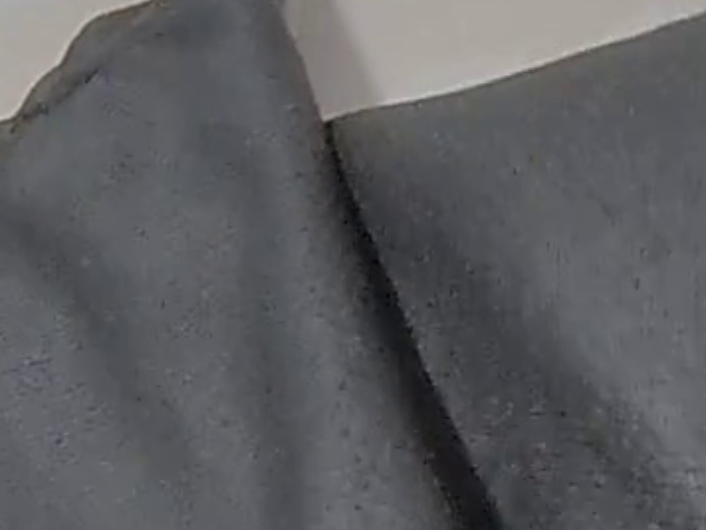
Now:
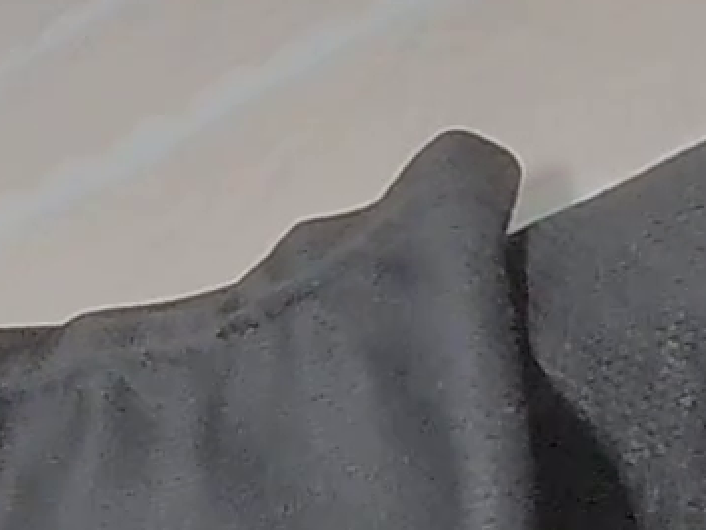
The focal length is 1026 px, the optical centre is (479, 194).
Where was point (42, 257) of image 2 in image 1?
out of view
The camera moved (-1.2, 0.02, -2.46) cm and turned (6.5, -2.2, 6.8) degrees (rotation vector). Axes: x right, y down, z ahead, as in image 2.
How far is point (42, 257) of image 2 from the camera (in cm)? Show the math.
Same point in image 1: out of view, so can't triangulate
Depth by eye ≈ 25.4 cm
